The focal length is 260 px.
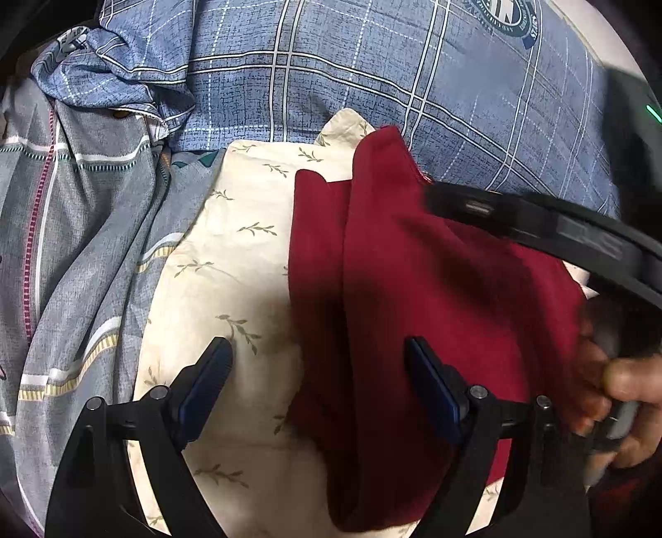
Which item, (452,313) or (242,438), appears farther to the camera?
(452,313)

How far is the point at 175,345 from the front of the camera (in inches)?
4.35

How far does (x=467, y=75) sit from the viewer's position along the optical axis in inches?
7.24

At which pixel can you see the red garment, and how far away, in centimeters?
(435,290), 13.4 centimeters

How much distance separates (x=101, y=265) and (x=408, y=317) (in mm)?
188

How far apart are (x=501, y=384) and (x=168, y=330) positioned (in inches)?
7.19

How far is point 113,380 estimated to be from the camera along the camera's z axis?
9.3 cm

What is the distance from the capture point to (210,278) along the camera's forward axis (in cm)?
13.1

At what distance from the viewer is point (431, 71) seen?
186mm

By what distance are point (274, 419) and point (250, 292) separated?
6.5cm

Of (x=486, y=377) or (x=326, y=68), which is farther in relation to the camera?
(x=326, y=68)

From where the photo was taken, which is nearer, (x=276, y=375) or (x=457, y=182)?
(x=276, y=375)

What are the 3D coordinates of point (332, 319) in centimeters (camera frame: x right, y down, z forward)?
(0.7, 2.3, 12.1)

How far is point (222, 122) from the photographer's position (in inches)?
8.89

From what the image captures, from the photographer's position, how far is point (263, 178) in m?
0.20

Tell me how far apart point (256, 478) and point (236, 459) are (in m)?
0.01

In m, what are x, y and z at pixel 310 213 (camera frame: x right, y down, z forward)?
(-0.005, -0.033, 0.146)

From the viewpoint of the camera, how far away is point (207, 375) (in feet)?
0.27

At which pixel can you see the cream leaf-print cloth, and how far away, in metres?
(232,265), 0.140 metres
